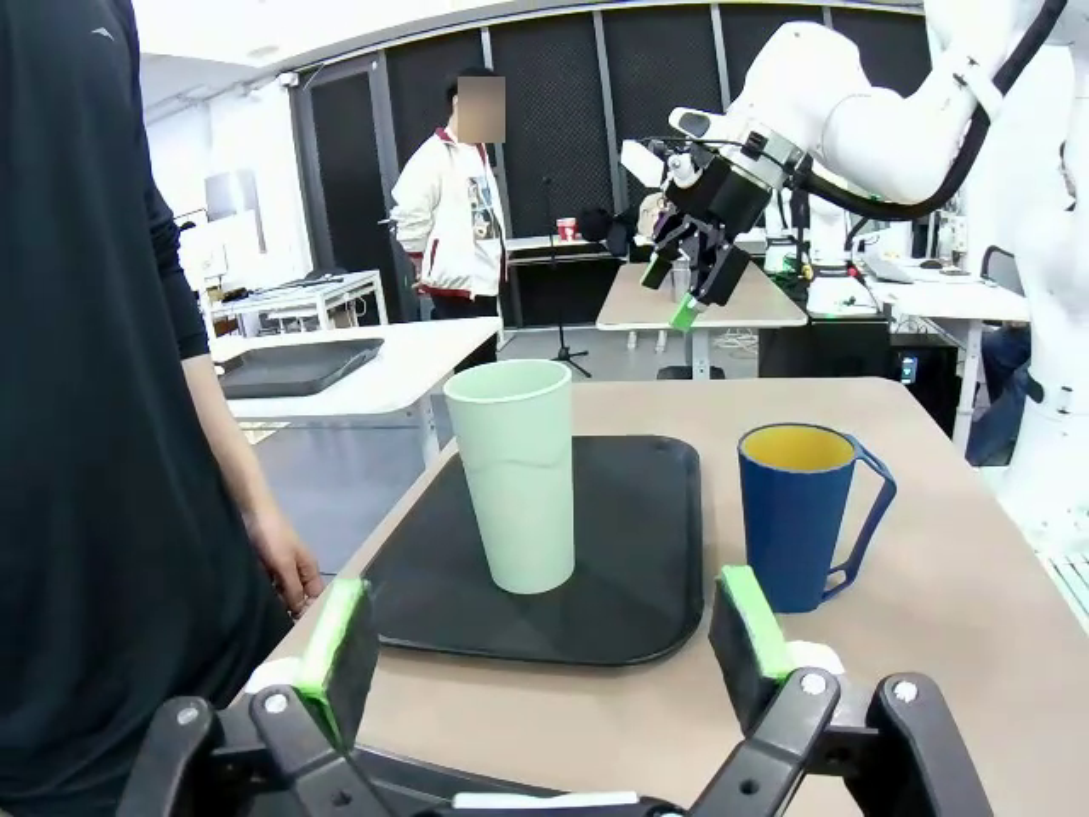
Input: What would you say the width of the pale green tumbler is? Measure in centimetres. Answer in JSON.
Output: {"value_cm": 7.0}
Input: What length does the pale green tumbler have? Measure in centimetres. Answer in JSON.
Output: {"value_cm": 17.2}
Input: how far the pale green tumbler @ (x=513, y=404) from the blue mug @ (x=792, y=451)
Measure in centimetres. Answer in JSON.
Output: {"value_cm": 19.9}
